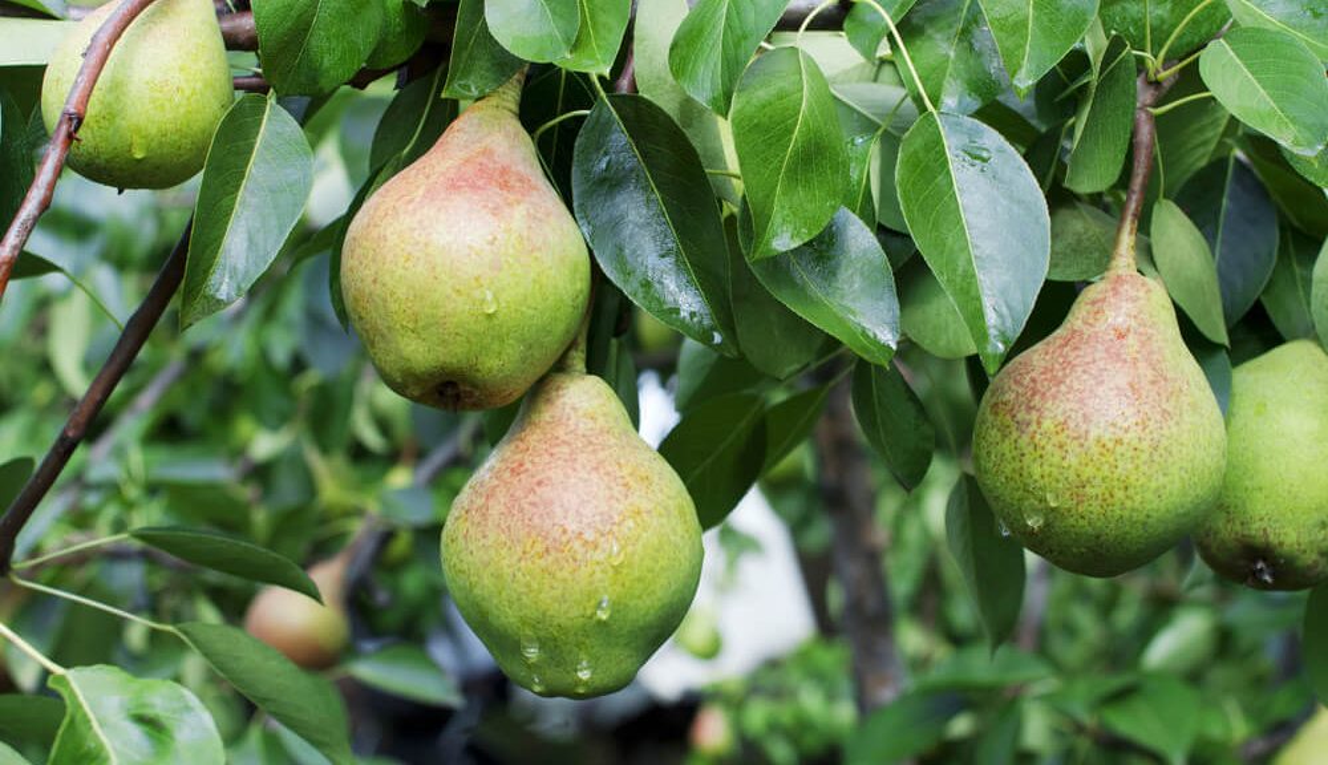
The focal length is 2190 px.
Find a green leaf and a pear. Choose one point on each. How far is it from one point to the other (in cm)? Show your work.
Green leaf: pixel (975, 223), depth ≈ 60.0 cm
Pear: pixel (466, 266), depth ≈ 58.4 cm
Offset in the image plane ≈ 13.9 cm
Depth offset = 60.0 - 58.4 = 1.6 cm
Straight-line distance = √(offset in the image plane² + depth offset²) = √(13.9² + 1.6²) = 14.0 cm
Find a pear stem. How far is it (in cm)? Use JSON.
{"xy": [1138, 173], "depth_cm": 65.4}
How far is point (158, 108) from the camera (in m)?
0.62
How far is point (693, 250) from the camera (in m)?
0.63
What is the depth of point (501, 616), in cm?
59.0
